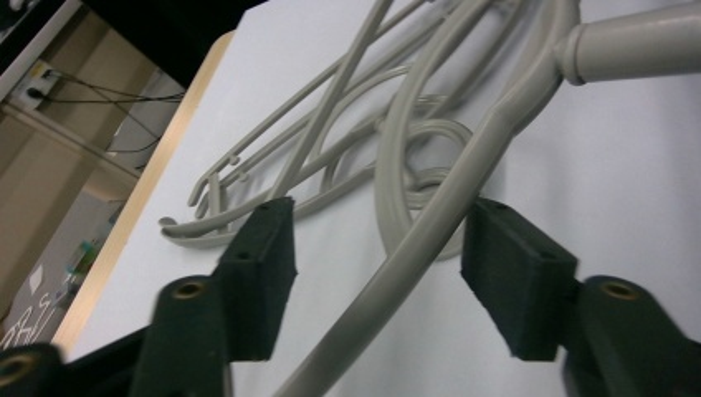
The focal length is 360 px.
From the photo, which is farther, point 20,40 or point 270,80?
point 20,40

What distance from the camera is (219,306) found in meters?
0.064

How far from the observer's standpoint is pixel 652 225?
175mm

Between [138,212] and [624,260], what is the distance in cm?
49.7

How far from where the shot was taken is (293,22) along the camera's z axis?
1.524 feet

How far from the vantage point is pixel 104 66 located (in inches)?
55.12

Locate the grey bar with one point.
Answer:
[430,232]

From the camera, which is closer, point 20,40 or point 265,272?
point 265,272

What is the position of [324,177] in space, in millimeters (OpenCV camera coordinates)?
(-21, -17, 290)

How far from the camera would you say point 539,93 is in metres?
0.087

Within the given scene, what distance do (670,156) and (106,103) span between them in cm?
171.6

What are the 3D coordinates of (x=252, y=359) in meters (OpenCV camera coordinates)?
(-0.022, 0.035, 0.078)

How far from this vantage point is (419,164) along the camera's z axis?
0.261 metres

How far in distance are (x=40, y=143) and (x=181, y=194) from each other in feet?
4.166

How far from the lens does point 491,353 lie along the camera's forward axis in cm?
18.2

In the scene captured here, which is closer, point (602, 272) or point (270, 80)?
point (602, 272)

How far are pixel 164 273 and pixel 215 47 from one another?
42.2 cm

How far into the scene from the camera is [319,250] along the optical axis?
0.878 feet
